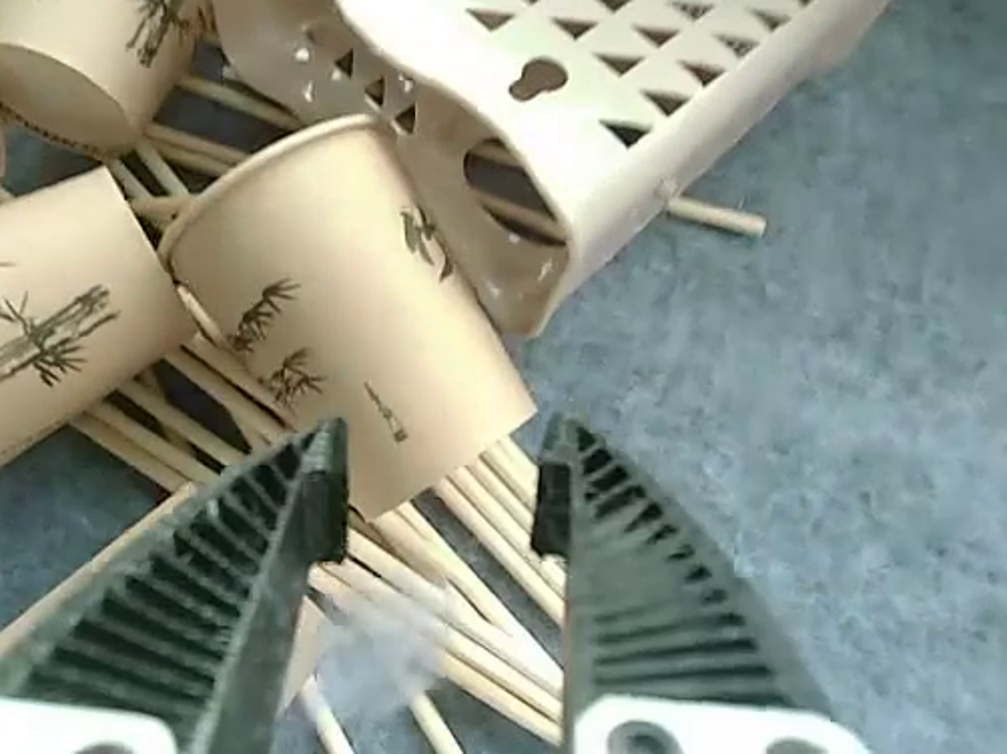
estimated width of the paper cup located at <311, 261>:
5.6 centimetres
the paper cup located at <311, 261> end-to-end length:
8.6 centimetres
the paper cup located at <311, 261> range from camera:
21.2 centimetres
